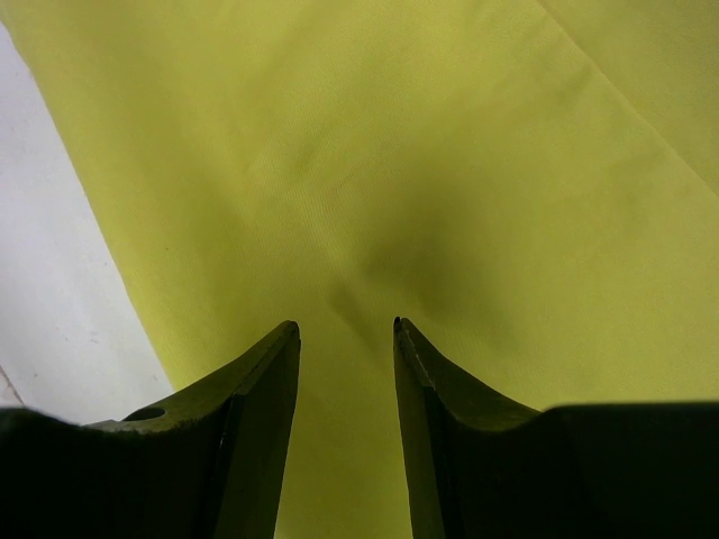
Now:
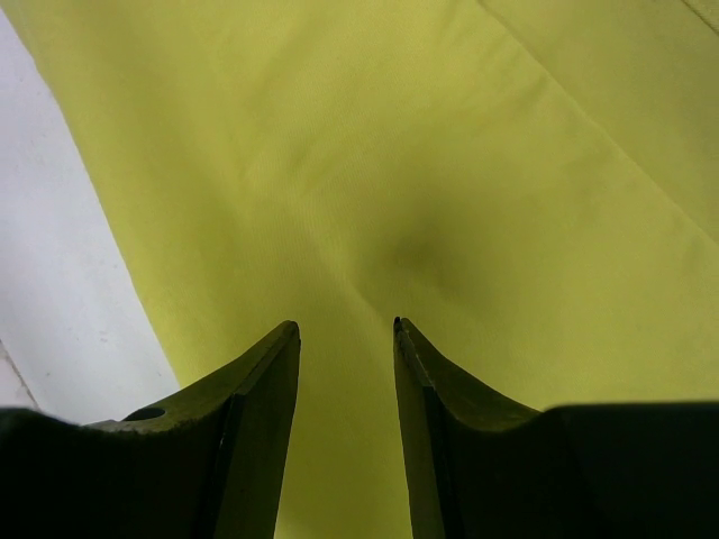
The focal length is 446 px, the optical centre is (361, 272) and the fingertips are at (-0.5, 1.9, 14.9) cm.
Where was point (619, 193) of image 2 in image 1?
[668, 198]
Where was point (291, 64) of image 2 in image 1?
[300, 48]
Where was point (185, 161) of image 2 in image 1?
[182, 153]
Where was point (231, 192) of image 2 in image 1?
[232, 188]
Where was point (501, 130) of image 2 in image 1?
[537, 126]
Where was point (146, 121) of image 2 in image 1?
[137, 109]
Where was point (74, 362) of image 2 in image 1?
[64, 362]
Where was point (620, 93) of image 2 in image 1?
[675, 87]
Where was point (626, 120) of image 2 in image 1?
[680, 117]
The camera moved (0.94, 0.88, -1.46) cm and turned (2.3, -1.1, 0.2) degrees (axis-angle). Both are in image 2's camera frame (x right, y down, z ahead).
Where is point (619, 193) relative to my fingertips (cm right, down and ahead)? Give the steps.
In image 1: (668, 198)
Lens distortion: small
Without the rotation = (668, 198) rotated by (-2.3, 1.1, -0.2) degrees = (679, 214)
Shift in x = 679 - 619 = 60 px
Pixels from centre = 679 - 361 = 318 px
Depth = (focal length * move right - pixels from centre * move ahead) / shift = (446 * 0.94 - 318 * (-1.46)) / 60 = (419.24 - (-464.28)) / 60 = 883.52 / 60 = 14.7 cm
Right of the camera = (x - centre x) * depth / focal length = (619 - 361) * 14.7 / 446 = 8.5 cm
Down from the camera = (y - centre y) * depth / focal length = (193 - 272) * 14.7 / 446 = -2.6 cm
From the fingertips = (right, down, depth) - fingertips = (8.5, -2.6, 14.7) - (-0.5, 1.9, 14.9) = (9.0, -4.5, -0.2) cm
If I closed now, would that point be between the fingertips? no
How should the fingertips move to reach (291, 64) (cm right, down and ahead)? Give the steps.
In image 1: (300, 48)
Lens distortion: small
Without the rotation = (300, 48) rotated by (-2.3, 1.1, -0.2) degrees = (309, 71)
Shift in x = 309 - 291 = 18 px
Pixels from centre = 309 - 361 = -52 px
Depth = (focal length * move right - pixels from centre * move ahead) / shift = (446 * 0.94 - (-52) * (-1.46)) / 18 = (419.24 - 75.92) / 18 = 343.32 / 18 = 19.1 cm
Right of the camera = (x - centre x) * depth / focal length = (291 - 361) * 19.1 / 446 = -3.0 cm
Down from the camera = (y - centre y) * depth / focal length = (64 - 272) * 19.1 / 446 = -8.9 cm
From the fingertips = (right, down, depth) - fingertips = (-3.0, -8.9, 19.1) - (-0.5, 1.9, 14.9) = (-2.5, -10.8, 4.2) cm
If I closed now, would that point be between the fingertips? no
